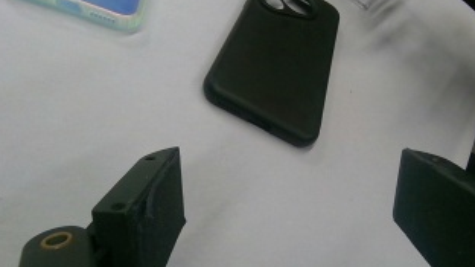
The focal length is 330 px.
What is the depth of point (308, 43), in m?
0.248
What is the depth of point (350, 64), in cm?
27.6
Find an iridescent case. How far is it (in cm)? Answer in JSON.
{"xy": [107, 2], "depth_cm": 19.6}
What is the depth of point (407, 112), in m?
0.278
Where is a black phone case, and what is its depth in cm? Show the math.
Position in the image: (265, 81)
Edges: (232, 32), (328, 81)
Apparent span = √((328 - 232)² + (81 - 32)²) = 108 px
True span ≈ 7.5 cm
Depth = focal length × true span / apparent span = 330 × 7.5 / 108 = 22.9 cm
